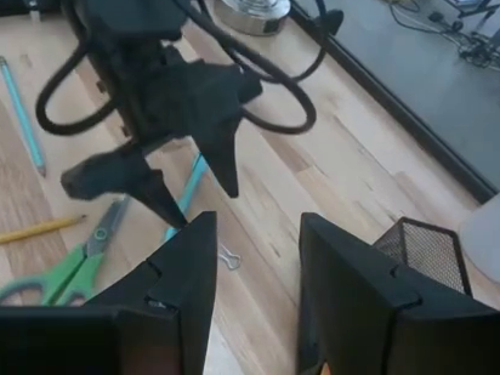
What distance is the thin teal pen seen at (24, 124) from the camera at? Reply in plain English.

I'd say 16.6 inches.

right of the claw: the thin teal pen seen at (24, 124)? (Y/N)

N

